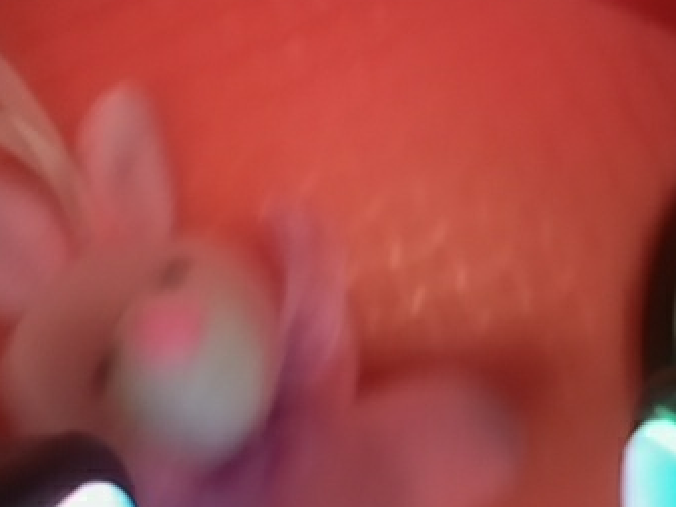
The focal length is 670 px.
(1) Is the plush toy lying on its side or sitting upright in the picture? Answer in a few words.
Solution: lying on its side
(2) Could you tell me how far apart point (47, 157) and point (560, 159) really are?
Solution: About 84 millimetres.
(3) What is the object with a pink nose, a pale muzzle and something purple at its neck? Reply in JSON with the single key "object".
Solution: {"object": "stuffed animal"}
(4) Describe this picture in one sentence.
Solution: A blurry close-up shows a pinkish stuffed animal with a pale muzzle, a pink nose and purple material at its neck against a red-orange surface, with dark gripper tips at the edges.
